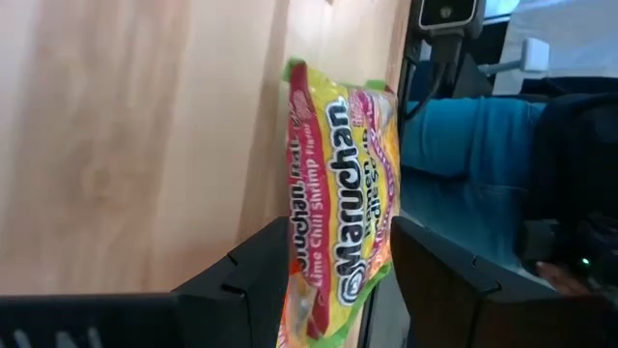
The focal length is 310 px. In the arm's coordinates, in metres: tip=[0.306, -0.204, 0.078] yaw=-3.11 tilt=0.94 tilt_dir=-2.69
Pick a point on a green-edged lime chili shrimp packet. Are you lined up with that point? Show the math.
Green-edged lime chili shrimp packet: pixel (337, 193)
Where the gripper would land if lowered vertically: (225, 216)
Gap right in the image ≈ 0.024 m
Gap up in the image ≈ 0.011 m
Image right, in the arm's axes = (cos(yaw), sin(yaw)) = (cos(-3.11), sin(-3.11)) = (-1.000, -0.032)
Image up, in the arm's axes = (-sin(yaw), cos(yaw)) = (0.032, -1.000)
Move = gap right · image right + gap up · image up = 0.024 · (-1.000, -0.032) + 0.011 · (0.032, -1.000) = (-0.024, -0.012) m
Target = tip + move = (0.306, -0.204) + (-0.024, -0.012) = (0.282, -0.216) m
Distance to move = √((-0.024)² + (-0.012)²) = 0.027 m
Lined up (within 0.02 m)? 0.027 ≥ 0.02, so no
